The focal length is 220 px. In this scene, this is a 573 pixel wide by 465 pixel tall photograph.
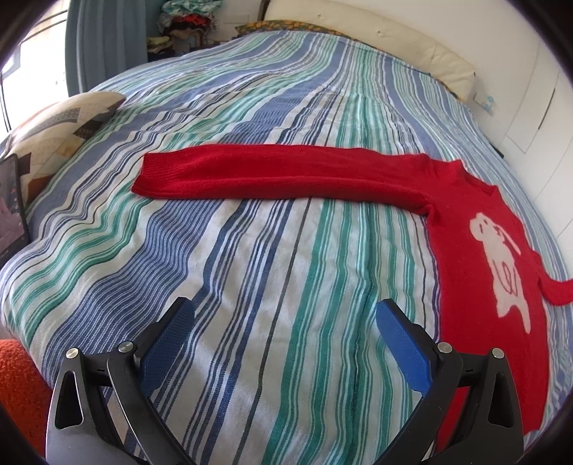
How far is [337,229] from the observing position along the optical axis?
188 mm

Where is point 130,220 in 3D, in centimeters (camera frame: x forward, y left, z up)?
(16.5, 13.9, 1.6)

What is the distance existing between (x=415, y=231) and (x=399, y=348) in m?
0.17

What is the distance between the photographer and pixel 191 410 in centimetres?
8.2

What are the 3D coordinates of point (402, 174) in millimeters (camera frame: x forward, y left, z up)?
(274, -168, 90)

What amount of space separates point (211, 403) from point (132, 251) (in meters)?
0.13

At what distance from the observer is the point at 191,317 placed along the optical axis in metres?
0.10

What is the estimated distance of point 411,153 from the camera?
33.2 centimetres

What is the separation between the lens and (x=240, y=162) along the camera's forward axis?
0.697ft

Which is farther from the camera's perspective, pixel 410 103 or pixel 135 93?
pixel 410 103

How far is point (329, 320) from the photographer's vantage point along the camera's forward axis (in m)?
0.14

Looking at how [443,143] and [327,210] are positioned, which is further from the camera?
[443,143]

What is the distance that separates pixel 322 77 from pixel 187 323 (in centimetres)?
89.9

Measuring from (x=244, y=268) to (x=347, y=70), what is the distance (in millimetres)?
1221

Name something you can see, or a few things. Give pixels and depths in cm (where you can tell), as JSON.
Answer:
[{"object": "small red sweater", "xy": [473, 229], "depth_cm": 24.1}, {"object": "dark tablet screen", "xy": [11, 207]}, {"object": "patterned pillow", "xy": [54, 140]}, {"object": "cream headboard", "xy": [376, 39]}]

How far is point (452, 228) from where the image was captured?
225 millimetres

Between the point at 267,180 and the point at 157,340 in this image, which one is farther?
the point at 267,180

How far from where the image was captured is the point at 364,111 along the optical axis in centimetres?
42.9
